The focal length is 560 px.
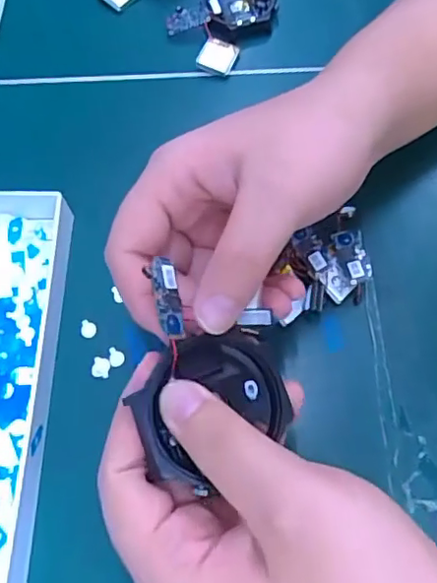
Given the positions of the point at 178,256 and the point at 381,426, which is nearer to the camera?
the point at 178,256

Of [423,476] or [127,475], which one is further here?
[423,476]

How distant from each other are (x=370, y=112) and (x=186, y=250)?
9.2cm

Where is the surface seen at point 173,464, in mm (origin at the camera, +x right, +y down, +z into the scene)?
(-14, 53, 189)

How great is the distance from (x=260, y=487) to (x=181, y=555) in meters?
0.031

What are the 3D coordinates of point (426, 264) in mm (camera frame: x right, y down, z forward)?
(107, -15, 290)

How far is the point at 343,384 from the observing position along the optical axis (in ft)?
0.892

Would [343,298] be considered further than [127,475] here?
Yes

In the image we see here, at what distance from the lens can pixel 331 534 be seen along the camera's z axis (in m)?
0.158

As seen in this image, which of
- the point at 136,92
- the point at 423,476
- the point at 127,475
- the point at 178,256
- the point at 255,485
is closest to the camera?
the point at 255,485

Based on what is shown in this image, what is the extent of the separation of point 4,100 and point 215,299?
9.03 inches

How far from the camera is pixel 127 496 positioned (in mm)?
186

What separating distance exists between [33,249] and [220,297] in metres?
0.145

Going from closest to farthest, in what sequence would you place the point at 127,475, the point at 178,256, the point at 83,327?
the point at 127,475, the point at 178,256, the point at 83,327

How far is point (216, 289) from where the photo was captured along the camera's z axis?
0.194 meters

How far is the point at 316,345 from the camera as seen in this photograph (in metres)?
0.277

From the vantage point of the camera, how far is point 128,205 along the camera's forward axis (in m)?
0.203

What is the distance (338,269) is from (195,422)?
12.7 cm

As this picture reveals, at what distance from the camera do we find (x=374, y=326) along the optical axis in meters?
0.279

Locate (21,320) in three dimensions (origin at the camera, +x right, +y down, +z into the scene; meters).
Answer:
(-0.098, 0.013, 0.286)

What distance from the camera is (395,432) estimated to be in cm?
26.4

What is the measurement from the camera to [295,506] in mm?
162

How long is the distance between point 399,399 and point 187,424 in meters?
0.124
